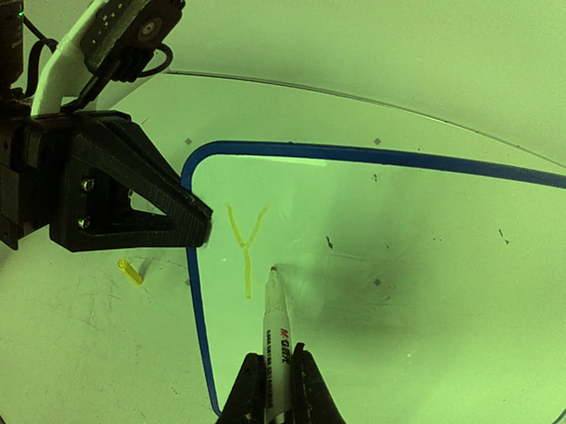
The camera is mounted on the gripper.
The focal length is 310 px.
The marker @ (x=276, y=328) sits 4.0 inches from the camera.
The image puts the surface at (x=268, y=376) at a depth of 3.2 inches.
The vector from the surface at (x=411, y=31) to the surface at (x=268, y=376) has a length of 20.9 inches.
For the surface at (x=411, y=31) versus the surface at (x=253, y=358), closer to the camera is the surface at (x=253, y=358).
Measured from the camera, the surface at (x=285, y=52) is 22.3 inches away.
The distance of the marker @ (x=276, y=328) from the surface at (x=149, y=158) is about 4.1 inches.
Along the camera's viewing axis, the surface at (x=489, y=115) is 17.2 inches out.
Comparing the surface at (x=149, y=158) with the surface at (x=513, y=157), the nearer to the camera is the surface at (x=149, y=158).
